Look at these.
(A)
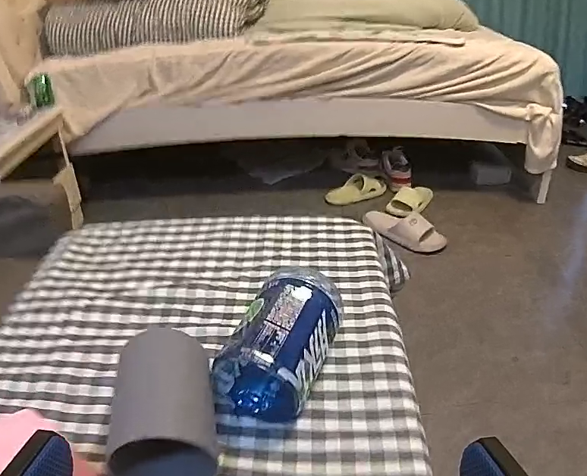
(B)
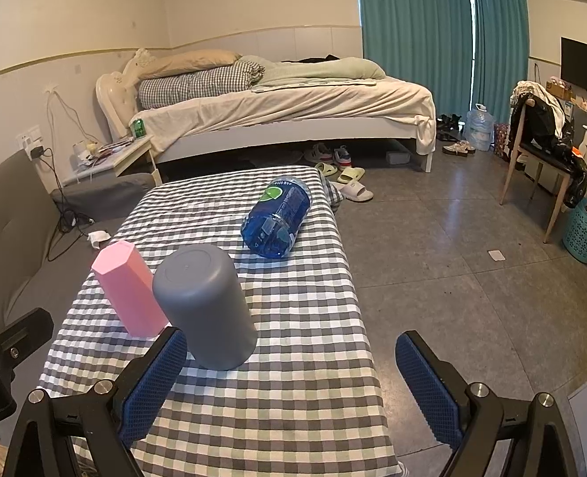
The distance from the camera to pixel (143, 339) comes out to 0.26 metres.
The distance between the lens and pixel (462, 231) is 1.20 metres.
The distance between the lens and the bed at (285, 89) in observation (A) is 1.58 metres.
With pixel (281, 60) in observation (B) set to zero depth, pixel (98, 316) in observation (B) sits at -2.32 metres.
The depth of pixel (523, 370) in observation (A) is 1.01 metres.
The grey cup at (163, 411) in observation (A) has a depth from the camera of 0.26 metres.
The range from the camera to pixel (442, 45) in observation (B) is 2.44 metres.
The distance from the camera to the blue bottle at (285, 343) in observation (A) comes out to 0.31 metres.
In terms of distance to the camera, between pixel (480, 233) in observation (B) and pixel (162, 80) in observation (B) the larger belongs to pixel (162, 80) in observation (B).
